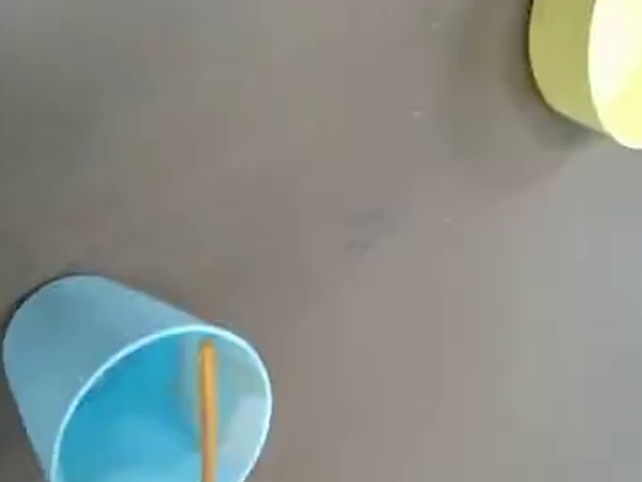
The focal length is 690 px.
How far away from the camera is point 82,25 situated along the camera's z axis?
0.24 meters

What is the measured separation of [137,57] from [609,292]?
34.9cm

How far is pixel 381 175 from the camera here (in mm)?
332

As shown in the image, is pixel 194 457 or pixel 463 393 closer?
pixel 194 457

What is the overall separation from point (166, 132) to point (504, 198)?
19.7cm

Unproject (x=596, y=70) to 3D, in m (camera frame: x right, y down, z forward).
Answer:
(0.145, -0.089, 0.392)

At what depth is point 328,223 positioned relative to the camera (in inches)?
12.66

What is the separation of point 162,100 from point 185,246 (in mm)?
59

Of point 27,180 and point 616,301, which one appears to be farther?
point 616,301

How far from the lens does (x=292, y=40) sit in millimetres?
287

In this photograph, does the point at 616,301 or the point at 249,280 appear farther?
the point at 616,301

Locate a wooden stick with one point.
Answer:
(205, 449)

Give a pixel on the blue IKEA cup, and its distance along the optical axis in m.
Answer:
(139, 408), 0.254 m

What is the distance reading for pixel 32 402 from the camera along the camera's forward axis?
0.20 meters

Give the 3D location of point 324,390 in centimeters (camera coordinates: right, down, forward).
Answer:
(0.1, 7.7, 34.9)

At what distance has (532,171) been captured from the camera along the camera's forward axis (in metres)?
0.39

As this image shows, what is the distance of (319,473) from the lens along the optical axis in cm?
36.4

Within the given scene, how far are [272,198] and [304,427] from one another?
0.12 meters

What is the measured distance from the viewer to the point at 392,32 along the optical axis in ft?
1.03
